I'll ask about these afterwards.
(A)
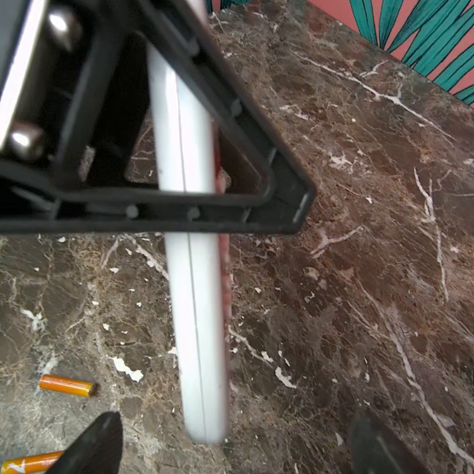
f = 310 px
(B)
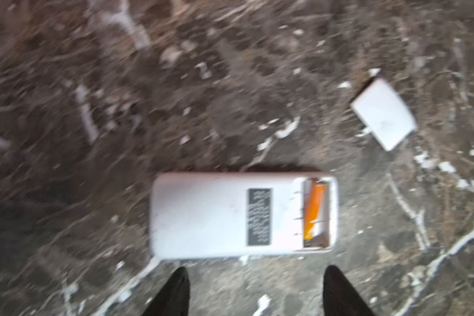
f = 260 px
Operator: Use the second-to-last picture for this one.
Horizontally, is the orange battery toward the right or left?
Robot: left
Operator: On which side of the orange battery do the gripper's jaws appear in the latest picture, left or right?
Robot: left
